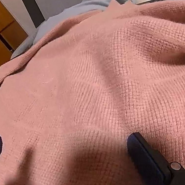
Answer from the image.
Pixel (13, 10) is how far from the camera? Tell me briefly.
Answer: Pixel (13, 10) lies at roughly 120.8 centimeters from the camera.
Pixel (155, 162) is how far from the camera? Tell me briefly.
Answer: Pixel (155, 162) lies at roughly 7.6 centimeters from the camera.
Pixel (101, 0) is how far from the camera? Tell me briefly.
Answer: Pixel (101, 0) lies at roughly 66.5 centimeters from the camera.
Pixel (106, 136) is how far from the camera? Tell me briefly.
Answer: Pixel (106, 136) lies at roughly 12.6 centimeters from the camera.
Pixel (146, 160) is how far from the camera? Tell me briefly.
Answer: Pixel (146, 160) lies at roughly 8.4 centimeters from the camera.
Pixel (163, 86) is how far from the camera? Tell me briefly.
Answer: Pixel (163, 86) lies at roughly 13.8 centimeters from the camera.
